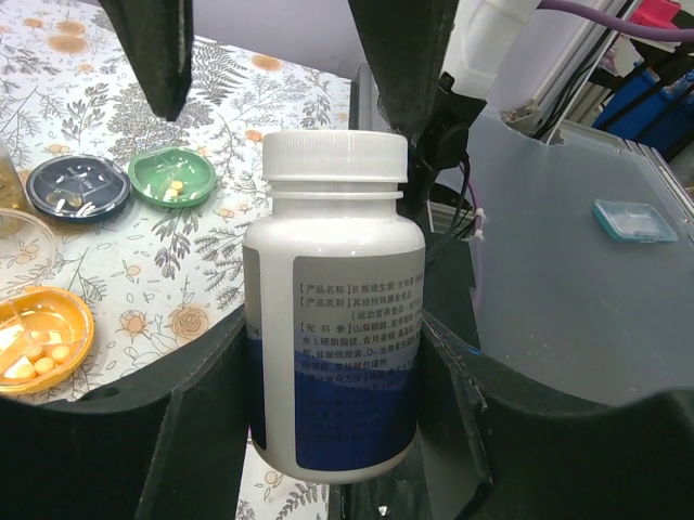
Input: Point to a white plastic pill bottle. Answer in JSON.
Output: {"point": [334, 271]}
